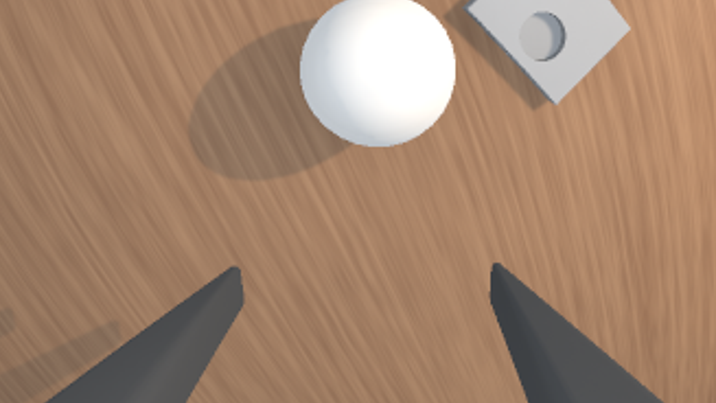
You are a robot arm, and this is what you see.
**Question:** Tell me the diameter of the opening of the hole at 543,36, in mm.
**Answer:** 25 millimetres.

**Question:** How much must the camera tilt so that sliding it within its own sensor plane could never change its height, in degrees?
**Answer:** 24 deg.

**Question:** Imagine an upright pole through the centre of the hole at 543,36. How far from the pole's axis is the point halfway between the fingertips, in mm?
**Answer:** 111 millimetres.

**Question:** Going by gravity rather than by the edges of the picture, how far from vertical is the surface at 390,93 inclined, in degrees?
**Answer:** 82 deg.

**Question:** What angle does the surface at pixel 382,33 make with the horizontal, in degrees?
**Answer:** 34 deg.

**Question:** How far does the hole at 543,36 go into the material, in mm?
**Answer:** 6 millimetres.

